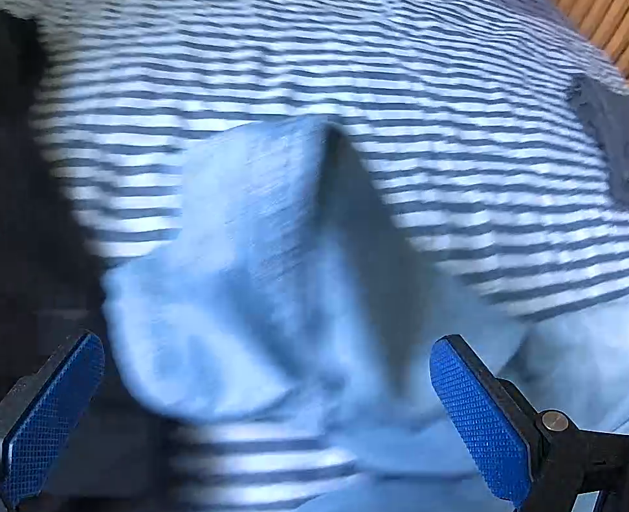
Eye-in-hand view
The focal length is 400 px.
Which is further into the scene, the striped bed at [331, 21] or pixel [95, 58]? the striped bed at [331, 21]
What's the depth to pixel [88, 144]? Close to 29.9 centimetres.
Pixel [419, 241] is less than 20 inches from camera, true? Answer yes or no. Yes
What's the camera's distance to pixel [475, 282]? Roughly 31.4 centimetres.
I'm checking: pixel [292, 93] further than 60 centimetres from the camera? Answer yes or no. No
